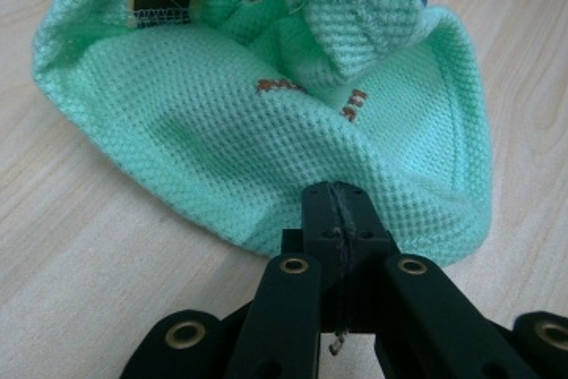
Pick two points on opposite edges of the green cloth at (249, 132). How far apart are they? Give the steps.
Real size ≈ 12.4 cm
Endpoints: (84, 132), (488, 132)
Size in pixels = 488 - 84 = 404 px
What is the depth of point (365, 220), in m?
0.081
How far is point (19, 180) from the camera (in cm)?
10.6
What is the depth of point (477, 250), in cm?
12.1
